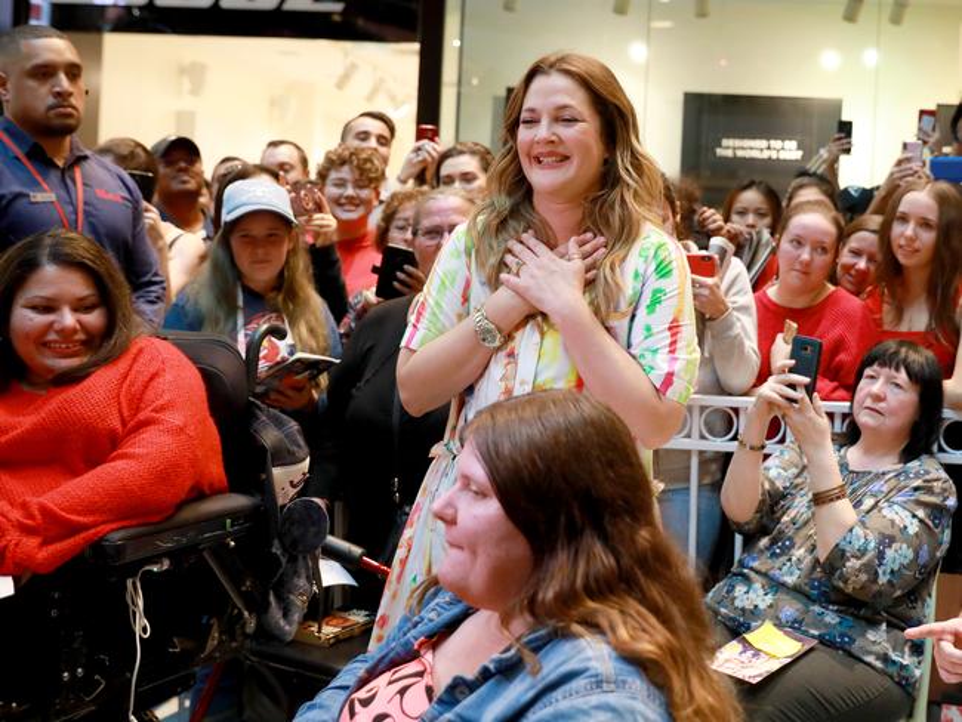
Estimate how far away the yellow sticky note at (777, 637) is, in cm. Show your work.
Edge pixels: (743, 635), (803, 649)
Physical span ≈ 14.3 cm
Span in the image = √((803 - 743)² + (649 - 635)²) = 62 px
Focal length ≈ 1300 px
Distance from the camera = focal length · physical span / span in the image = 1300 · 14.3 / 62 = 299.8 cm
